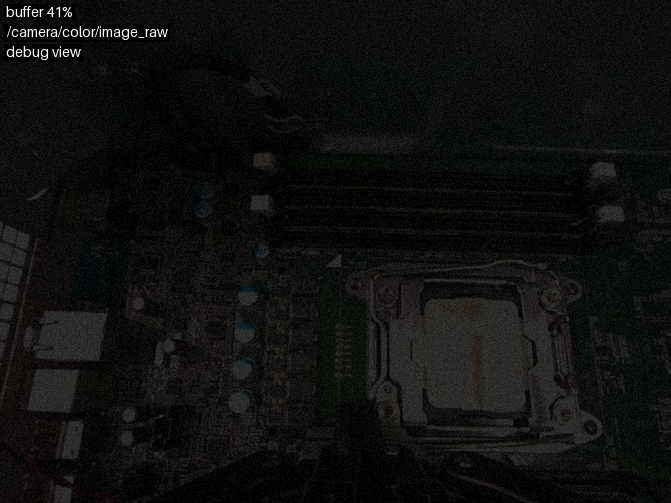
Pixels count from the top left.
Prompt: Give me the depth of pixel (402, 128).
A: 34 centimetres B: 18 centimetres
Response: B

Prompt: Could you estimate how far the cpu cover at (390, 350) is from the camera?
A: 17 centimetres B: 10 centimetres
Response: A

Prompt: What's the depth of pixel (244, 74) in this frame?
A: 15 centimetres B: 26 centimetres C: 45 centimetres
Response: A

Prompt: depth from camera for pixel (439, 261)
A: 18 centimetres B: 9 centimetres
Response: A

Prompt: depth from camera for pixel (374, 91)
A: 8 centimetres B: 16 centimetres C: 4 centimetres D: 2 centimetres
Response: B

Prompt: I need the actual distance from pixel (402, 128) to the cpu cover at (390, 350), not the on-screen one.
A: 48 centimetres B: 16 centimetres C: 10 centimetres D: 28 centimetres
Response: C

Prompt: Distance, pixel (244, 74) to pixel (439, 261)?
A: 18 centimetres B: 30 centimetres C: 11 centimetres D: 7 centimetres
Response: C

